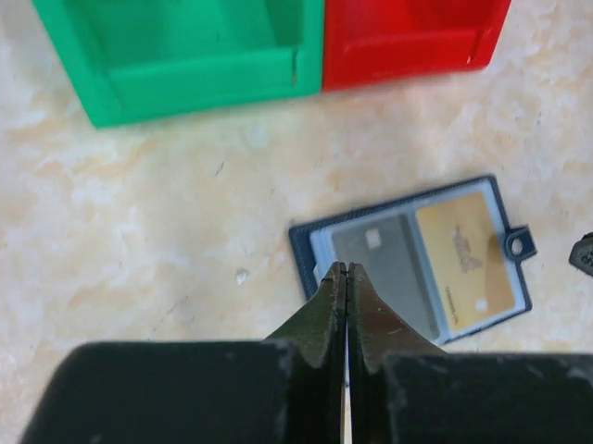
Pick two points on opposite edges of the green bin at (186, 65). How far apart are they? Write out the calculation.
Real size: about 11.9 cm
Edge pixels: (63, 63), (321, 63)
Size in pixels = 321 - 63 = 258 px
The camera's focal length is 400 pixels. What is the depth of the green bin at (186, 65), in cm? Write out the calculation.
Depth = focal length * real size / size in pixels = 400 * 11.9 / 258 = 18.4 cm
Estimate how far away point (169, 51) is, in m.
0.233
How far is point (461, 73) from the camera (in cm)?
30.0
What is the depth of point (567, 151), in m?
0.326
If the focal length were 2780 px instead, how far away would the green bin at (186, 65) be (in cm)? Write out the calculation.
Depth = focal length * real size / size in pixels = 2780 * 11.9 / 258 = 128.2 cm
